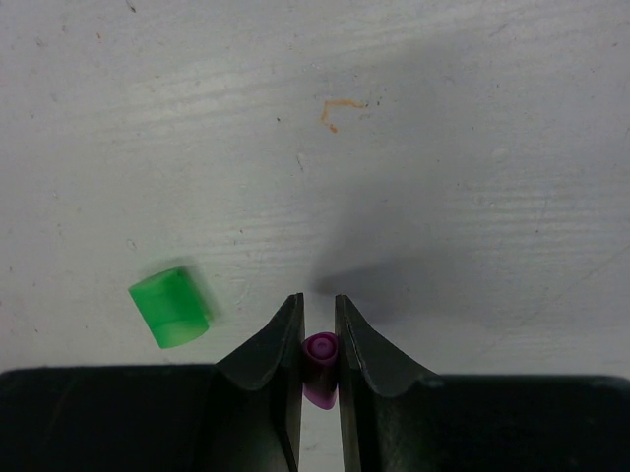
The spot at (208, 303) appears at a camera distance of 174 mm.
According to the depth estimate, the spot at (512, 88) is 117 mm from the camera.
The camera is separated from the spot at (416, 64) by 120 mm.
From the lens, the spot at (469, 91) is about 120 mm away.
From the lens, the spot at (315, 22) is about 123 mm away.
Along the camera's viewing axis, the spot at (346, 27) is 121 mm out.
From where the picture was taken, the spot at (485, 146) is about 125 mm away.
